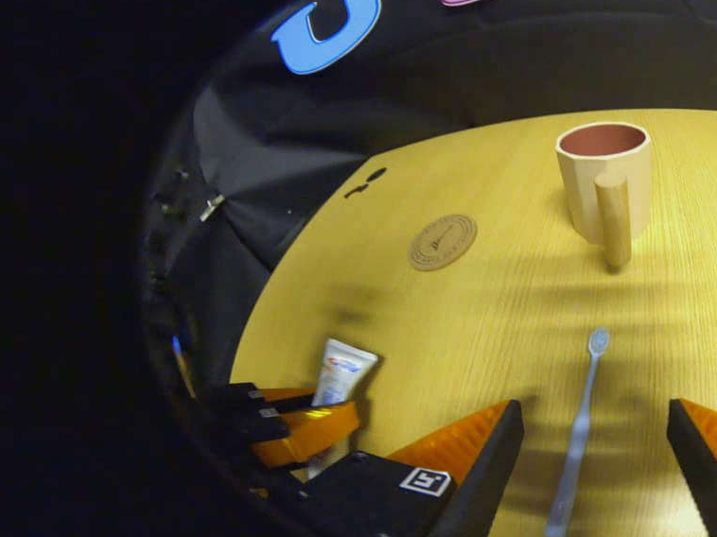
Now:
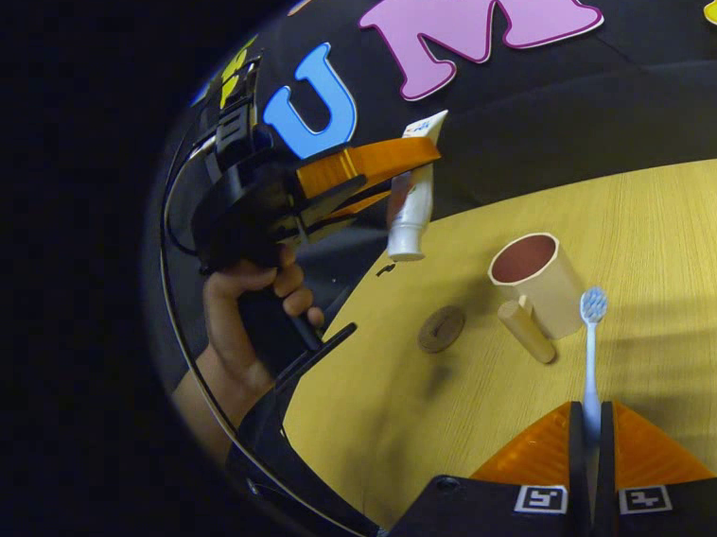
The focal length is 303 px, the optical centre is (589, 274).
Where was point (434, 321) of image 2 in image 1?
[433, 232]
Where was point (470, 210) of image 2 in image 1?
[463, 131]
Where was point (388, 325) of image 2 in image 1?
[365, 243]
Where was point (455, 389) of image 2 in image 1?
[473, 310]
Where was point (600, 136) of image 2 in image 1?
[637, 69]
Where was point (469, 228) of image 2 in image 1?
[460, 150]
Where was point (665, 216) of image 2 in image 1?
[702, 148]
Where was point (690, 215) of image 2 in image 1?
out of view
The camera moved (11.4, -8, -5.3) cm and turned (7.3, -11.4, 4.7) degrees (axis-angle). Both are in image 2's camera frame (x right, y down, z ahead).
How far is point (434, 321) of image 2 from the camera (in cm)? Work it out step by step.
Match in image 1: (433, 232)
Lens distortion: too large to triangulate
Depth ≈ 42.2 cm
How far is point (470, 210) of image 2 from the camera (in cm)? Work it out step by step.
Match in image 1: (463, 131)
Lens distortion: too large to triangulate
Depth ≈ 68.3 cm
